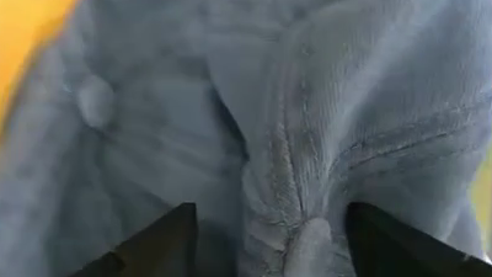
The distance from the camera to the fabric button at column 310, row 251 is 9 cm.
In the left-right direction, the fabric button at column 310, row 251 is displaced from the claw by 1 cm to the right.
